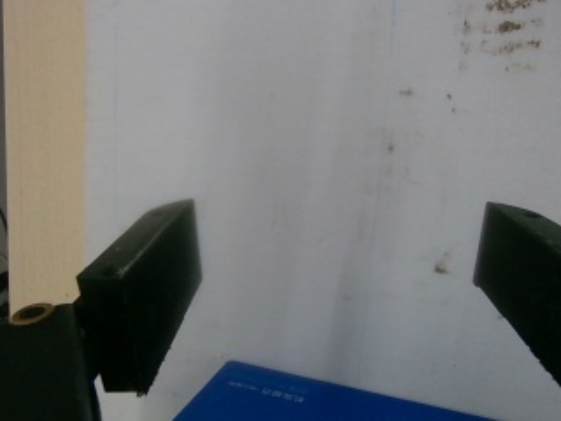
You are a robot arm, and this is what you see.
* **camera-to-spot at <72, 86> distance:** 11.3 inches
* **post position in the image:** not in this picture
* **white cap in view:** false
